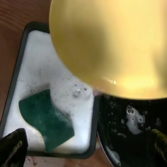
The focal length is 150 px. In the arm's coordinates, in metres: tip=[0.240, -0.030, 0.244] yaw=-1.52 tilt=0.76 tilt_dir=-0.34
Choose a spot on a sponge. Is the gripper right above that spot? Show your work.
Sponge: at (47, 121)
Spot straight below the gripper: (48, 124)
Gap right in the image ≈ -0.003 m
Gap up in the image ≈ 0.005 m
Image right, in the arm's axes = (cos(yaw), sin(yaw)) = (cos(-1.52), sin(-1.52)) = (0.051, -0.999)
Image up, in the arm's axes = (-sin(yaw), cos(yaw)) = (0.999, 0.051)
Move = gap right × image right + gap up × image up = -0.003 × (0.051, -0.999) + 0.005 × (0.999, 0.051) = (0.005, 0.003) m
Target = tip + move = (0.240, -0.030) + (0.005, 0.003) = (0.245, -0.027) m
Distance to move = √(0.005² + 0.003²) = 0.006 m
Lined up (within 0.02 m)? 0.006 < 0.02, so yes
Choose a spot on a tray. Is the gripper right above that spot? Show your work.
Tray: at (13, 88)
Spot straight below the gripper: (48, 124)
Gap right in the image ≈ -0.074 m
Gap up in the image ≈ 0.071 m
Image right, in the arm's axes = (cos(yaw), sin(yaw)) = (cos(-1.52), sin(-1.52)) = (0.051, -0.999)
Image up, in the arm's axes = (-sin(yaw), cos(yaw)) = (0.999, 0.051)
Move = gap right × image right + gap up × image up = -0.074 × (0.051, -0.999) + 0.071 × (0.999, 0.051) = (0.067, 0.078) m
Target = tip + move = (0.240, -0.030) + (0.067, 0.078) = (0.307, 0.048) m
Distance to move = √(0.067² + 0.078²) = 0.103 m
Lined up (within 0.02 m)? 0.103 ≥ 0.02, so no
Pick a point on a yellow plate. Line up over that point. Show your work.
Yellow plate: at (142, 42)
Spot straight below the gripper: (48, 124)
Gap right in the image ≈ 0.077 m
Gap up in the image ≈ 0.095 m
Image right, in the arm's axes = (cos(yaw), sin(yaw)) = (cos(-1.52), sin(-1.52)) = (0.051, -0.999)
Image up, in the arm's axes = (-sin(yaw), cos(yaw)) = (0.999, 0.051)
Move = gap right × image right + gap up × image up = 0.077 × (0.051, -0.999) + 0.095 × (0.999, 0.051) = (0.099, -0.072) m
Target = tip + move = (0.240, -0.030) + (0.099, -0.072) = (0.339, -0.102) m
Distance to move = √(0.099² + (-0.072)²) = 0.122 m
Lined up already (within 0.02 m)? 0.122 ≥ 0.02, so no
